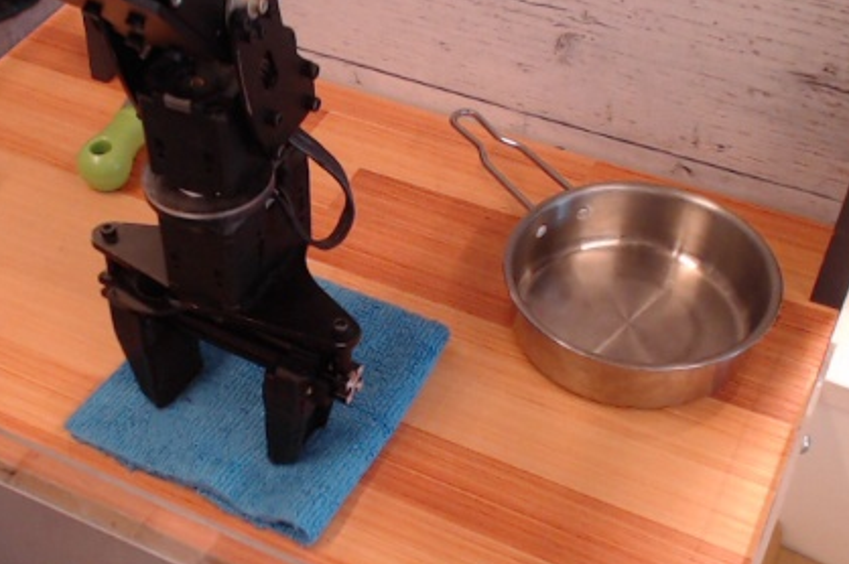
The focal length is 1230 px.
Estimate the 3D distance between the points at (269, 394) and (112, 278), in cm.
7.3
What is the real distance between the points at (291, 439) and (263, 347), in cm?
3.3
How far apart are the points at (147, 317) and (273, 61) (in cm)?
11.7
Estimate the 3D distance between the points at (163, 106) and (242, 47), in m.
0.04
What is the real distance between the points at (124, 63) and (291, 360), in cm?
10.9
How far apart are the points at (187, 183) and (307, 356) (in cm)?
7.0
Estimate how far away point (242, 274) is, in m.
0.38
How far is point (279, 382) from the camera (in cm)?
39.5
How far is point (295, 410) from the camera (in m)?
0.40
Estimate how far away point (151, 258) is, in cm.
41.1
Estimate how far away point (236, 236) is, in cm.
37.1
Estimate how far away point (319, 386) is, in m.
0.40
